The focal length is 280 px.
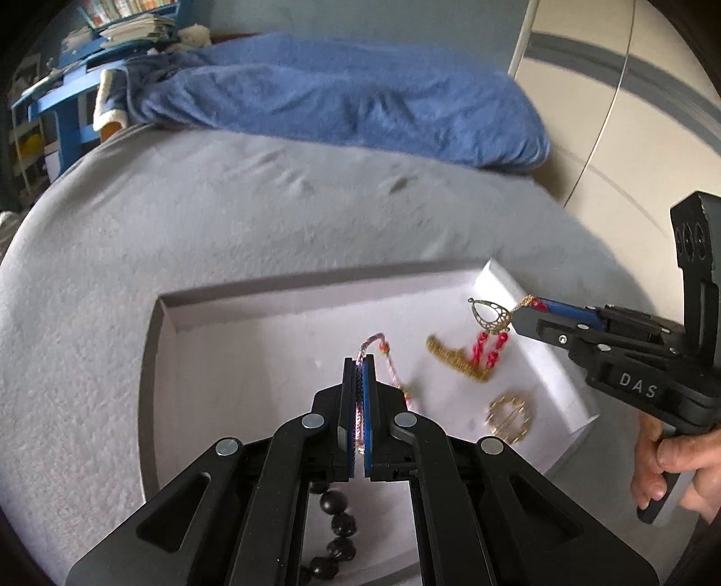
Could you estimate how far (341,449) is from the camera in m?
0.07

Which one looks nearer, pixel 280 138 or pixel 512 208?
pixel 512 208

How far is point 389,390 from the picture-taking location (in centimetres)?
9.7

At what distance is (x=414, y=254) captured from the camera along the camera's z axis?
30.2cm

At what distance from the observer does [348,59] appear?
2.047 feet

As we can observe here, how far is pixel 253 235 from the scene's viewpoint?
26.6 cm

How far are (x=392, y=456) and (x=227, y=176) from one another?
41.5 centimetres

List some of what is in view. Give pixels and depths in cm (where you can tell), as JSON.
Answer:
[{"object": "blue blanket", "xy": [343, 95], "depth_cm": 56.9}, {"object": "white tray", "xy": [253, 343], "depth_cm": 18.3}, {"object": "grey bed cover", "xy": [135, 235], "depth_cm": 23.0}, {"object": "black bead bracelet", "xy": [336, 528]}]

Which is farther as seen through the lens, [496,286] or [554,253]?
[554,253]

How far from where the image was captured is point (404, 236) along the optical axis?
322 mm

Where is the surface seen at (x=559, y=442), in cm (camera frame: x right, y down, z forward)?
(16.5, 12.0, 16.3)

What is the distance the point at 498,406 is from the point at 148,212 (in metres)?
0.42

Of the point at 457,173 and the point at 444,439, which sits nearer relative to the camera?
the point at 444,439

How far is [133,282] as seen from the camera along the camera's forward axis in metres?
0.19

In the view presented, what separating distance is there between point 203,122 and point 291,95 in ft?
0.76

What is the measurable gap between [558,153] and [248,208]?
1.59 metres

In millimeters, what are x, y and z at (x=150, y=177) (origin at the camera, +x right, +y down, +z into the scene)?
(-337, -194, 319)

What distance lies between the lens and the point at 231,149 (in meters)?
0.44
